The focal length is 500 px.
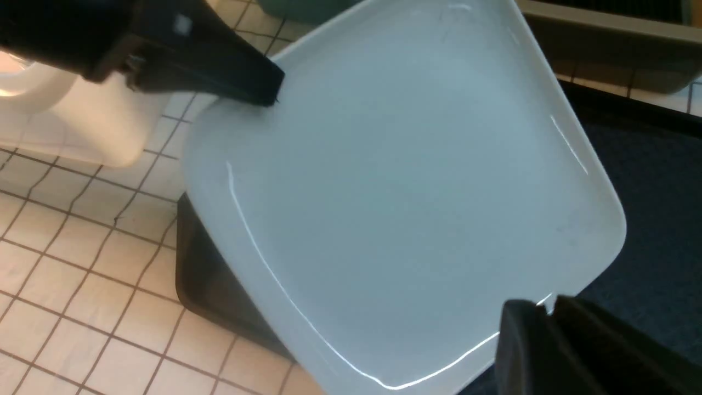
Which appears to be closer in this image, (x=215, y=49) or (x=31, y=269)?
(x=215, y=49)

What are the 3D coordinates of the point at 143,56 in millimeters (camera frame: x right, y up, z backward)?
(-95, 66, -219)

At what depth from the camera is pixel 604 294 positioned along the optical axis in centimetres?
36.4

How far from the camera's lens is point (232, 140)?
0.936 feet

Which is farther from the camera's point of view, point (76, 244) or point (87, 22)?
point (76, 244)

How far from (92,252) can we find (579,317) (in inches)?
16.41

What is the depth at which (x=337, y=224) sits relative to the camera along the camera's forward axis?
0.298m

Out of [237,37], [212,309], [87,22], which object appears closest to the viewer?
[87,22]

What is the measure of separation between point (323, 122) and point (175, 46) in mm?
100

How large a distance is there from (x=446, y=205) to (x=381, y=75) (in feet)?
0.294

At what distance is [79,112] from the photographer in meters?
0.361

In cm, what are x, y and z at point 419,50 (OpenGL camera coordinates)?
(3.7, 9.7, -30.9)

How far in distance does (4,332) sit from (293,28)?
373mm

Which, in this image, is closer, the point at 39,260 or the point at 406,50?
the point at 406,50

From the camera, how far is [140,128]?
1.453 ft

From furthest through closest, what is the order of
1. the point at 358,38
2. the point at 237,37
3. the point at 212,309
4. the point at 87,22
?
1. the point at 212,309
2. the point at 358,38
3. the point at 237,37
4. the point at 87,22

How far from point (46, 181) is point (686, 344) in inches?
21.11

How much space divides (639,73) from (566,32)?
81 mm

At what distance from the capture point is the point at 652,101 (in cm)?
43.8

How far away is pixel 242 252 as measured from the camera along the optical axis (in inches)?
11.12

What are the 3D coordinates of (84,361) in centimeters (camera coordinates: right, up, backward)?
(-20.7, -11.6, -37.5)

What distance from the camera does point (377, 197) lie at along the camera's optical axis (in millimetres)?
304

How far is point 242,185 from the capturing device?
286 millimetres
